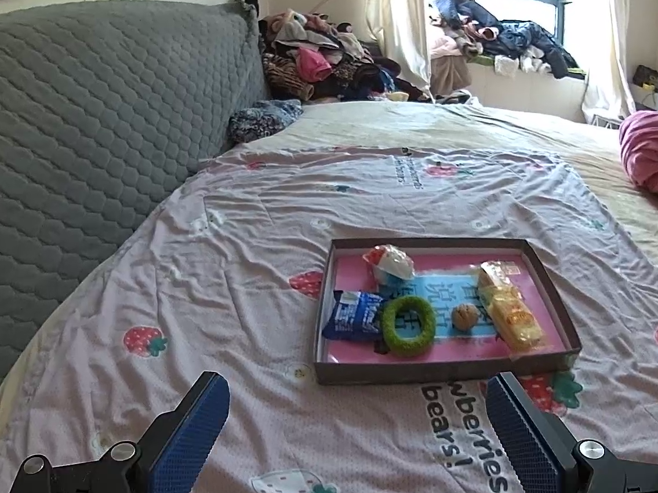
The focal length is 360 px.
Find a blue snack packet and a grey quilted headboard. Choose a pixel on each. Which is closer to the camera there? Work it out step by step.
Blue snack packet: at (355, 316), depth ≈ 42.0 cm
Grey quilted headboard: at (104, 88), depth ≈ 56.9 cm
Compare the depths: 42.0 < 56.9
Answer: blue snack packet
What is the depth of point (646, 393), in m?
0.31
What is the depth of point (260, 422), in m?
0.33
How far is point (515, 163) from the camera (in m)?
0.86
